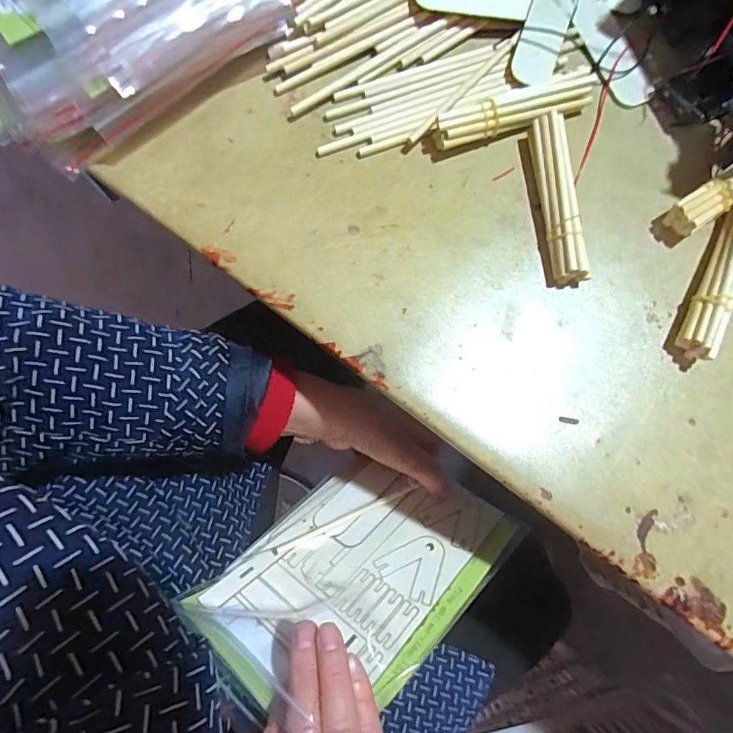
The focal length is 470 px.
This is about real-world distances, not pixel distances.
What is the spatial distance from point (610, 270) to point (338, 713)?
282 millimetres

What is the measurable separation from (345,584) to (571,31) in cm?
40.1

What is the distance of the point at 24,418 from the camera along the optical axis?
0.896 feet

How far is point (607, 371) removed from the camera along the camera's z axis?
0.27 m

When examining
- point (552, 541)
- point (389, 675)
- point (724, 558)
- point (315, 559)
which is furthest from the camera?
point (552, 541)

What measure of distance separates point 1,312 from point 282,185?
176 mm

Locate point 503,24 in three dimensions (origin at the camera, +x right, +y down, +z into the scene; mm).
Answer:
(89, -222, 305)

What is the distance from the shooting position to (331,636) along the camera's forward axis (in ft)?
0.83

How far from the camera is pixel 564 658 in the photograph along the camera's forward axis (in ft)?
2.45

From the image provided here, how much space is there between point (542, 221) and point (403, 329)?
0.11m

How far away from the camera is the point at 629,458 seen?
0.26m

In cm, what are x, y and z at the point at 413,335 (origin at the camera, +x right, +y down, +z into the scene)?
(2.7, -1.8, 27.4)

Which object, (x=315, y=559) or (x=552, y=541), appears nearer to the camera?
(x=315, y=559)

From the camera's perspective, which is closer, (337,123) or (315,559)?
(337,123)

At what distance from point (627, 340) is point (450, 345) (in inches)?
4.07

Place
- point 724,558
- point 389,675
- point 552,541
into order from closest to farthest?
point 724,558
point 389,675
point 552,541

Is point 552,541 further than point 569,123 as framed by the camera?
Yes

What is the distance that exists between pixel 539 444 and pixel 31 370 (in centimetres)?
28.8

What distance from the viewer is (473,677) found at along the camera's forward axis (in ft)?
1.35

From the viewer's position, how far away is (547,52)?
302mm

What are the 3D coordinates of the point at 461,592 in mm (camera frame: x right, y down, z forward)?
(66, 156, 326)

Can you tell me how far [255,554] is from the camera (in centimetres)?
34.1

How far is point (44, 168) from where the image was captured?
3.287 feet
